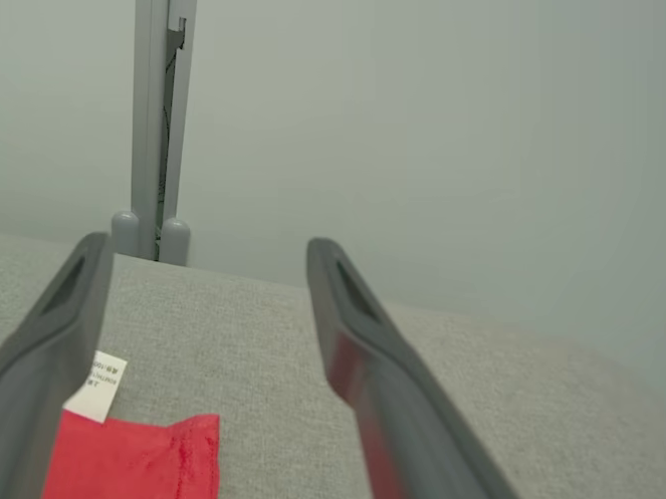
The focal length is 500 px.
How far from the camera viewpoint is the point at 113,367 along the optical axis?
229 mm

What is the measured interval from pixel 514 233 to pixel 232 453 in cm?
52.6

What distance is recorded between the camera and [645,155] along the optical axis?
2.064 ft

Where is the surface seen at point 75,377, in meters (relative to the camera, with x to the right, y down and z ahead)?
(-0.042, 0.022, 0.075)

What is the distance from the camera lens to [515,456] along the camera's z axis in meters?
0.301

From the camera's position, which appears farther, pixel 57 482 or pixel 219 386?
pixel 219 386

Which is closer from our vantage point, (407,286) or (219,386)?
(219,386)

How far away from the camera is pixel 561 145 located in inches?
24.31

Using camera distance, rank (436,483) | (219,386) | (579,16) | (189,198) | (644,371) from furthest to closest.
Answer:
(644,371), (189,198), (579,16), (219,386), (436,483)

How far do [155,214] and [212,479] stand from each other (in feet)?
1.570

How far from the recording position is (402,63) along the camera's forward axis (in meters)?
0.554

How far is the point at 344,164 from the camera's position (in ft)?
2.009

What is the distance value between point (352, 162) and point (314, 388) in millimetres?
368

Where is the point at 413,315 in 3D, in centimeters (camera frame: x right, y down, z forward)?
(6.0, 5.1, 41.1)

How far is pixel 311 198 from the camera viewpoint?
635mm

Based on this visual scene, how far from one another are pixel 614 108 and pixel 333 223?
0.328 meters

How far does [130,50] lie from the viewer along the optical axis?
0.514 metres

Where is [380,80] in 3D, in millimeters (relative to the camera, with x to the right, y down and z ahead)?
(51, -189, 561)

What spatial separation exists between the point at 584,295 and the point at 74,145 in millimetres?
696

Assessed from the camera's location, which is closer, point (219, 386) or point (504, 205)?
point (219, 386)

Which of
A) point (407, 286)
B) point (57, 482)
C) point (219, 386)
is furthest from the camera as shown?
point (407, 286)

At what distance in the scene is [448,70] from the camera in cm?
56.2

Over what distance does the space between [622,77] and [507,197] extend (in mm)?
166
